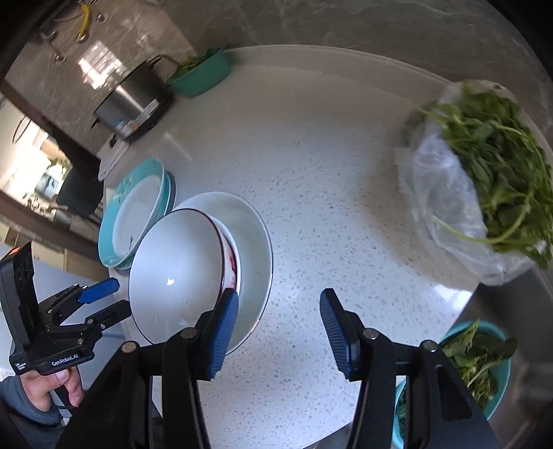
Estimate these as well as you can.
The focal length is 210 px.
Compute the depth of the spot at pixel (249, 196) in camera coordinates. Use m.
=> 0.253 meters
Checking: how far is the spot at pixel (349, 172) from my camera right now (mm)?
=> 217 millimeters
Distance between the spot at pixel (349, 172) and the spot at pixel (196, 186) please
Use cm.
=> 21.8 centimeters
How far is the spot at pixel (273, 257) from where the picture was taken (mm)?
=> 212 millimeters
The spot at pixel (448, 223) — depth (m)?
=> 0.120 meters
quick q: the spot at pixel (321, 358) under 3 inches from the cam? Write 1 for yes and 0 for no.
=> 0
